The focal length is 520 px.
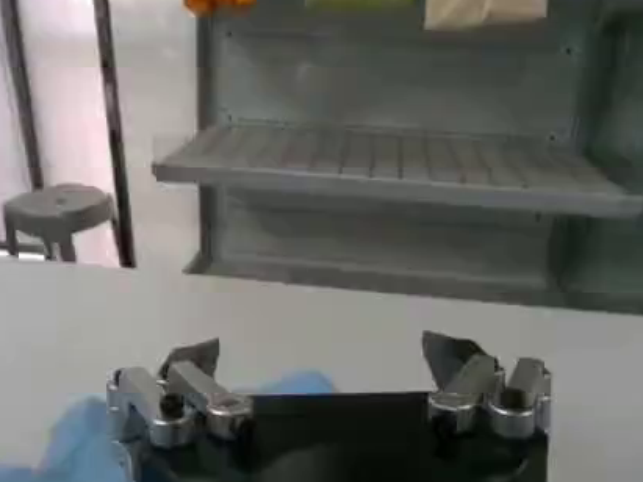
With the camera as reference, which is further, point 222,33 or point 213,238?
point 213,238

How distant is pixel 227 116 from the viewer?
1.322m

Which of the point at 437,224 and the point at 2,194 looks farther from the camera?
the point at 2,194

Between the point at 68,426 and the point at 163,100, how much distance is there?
139.0 centimetres

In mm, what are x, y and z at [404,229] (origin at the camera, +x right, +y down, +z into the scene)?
(213, -30, 1343)

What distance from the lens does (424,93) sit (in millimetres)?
1240

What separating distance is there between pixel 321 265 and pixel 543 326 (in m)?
1.012

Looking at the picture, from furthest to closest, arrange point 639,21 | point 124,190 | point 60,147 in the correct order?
point 60,147 → point 639,21 → point 124,190

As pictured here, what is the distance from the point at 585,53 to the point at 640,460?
1103mm

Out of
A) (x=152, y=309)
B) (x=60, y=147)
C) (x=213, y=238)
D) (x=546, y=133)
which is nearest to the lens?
(x=152, y=309)

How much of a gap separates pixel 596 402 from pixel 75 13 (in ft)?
5.432

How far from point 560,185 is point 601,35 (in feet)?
1.379

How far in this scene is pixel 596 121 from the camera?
118.9 centimetres

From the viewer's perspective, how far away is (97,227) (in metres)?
1.620

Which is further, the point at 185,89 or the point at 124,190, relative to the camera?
the point at 185,89

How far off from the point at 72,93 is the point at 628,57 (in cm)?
151.6

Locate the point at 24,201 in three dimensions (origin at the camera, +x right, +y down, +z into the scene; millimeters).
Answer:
(-864, -115, 1480)

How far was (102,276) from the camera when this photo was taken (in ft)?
1.492

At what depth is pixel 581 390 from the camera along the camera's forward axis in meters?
0.343

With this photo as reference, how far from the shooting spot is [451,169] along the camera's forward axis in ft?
3.354

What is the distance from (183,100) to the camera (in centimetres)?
151.4

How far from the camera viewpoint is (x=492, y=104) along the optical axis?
1229 mm

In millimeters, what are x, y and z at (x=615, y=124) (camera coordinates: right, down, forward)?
(660, -261, 1166)
